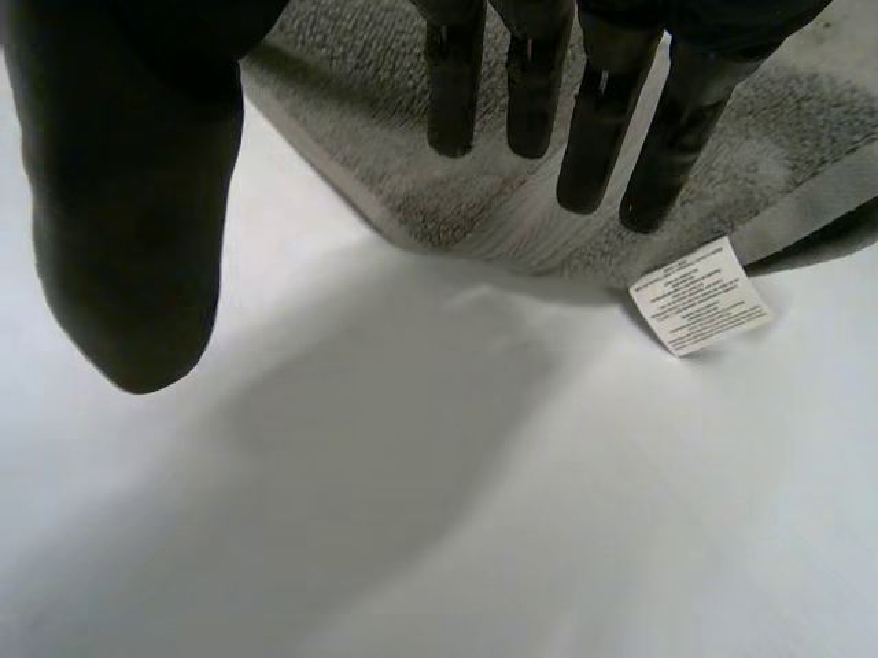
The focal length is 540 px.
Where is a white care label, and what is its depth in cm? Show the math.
Location: (708, 314)
Edges: (679, 259), (719, 340)
Apparent size = √((719 − 679)² + (340 − 259)²) = 90 px
Actual size ≈ 4.7 cm
Depth = focal length × actual size ÷ apparent size = 540 × 4.7 ÷ 90 = 28.2 cm
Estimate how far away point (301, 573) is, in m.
0.193
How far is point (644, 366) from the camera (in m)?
0.264
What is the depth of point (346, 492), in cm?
20.9
